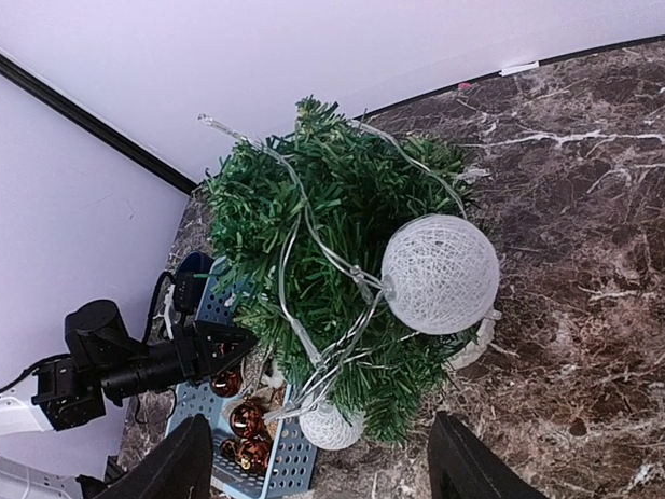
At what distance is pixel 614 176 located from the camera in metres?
0.314

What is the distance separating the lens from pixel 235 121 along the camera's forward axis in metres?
0.706

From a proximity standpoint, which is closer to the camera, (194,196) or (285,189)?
(285,189)

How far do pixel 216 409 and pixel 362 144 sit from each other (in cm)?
46.0

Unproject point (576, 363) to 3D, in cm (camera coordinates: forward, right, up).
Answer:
(27.5, 22.2, -10.3)

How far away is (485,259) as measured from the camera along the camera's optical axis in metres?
0.138

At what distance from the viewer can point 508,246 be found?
0.365 metres

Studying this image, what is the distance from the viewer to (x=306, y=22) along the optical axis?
0.481 m

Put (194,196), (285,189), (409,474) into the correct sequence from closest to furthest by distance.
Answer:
(285,189), (409,474), (194,196)

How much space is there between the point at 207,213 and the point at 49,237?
0.373m

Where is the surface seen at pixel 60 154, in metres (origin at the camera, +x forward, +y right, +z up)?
(0.668, -0.621, 0.220)

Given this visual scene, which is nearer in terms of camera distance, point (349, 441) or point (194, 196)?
point (349, 441)

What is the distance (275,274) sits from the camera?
159mm

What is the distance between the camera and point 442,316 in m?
0.140

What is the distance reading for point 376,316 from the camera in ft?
0.546

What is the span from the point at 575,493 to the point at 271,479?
0.286m

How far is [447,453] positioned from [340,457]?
338mm

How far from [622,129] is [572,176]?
0.094 m

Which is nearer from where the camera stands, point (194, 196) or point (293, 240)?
point (293, 240)

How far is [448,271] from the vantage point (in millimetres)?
138

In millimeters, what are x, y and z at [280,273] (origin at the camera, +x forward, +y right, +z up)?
(156, -22, -10)

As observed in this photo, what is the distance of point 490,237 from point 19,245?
0.849 m

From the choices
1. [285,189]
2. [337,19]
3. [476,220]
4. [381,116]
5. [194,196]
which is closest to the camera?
[285,189]
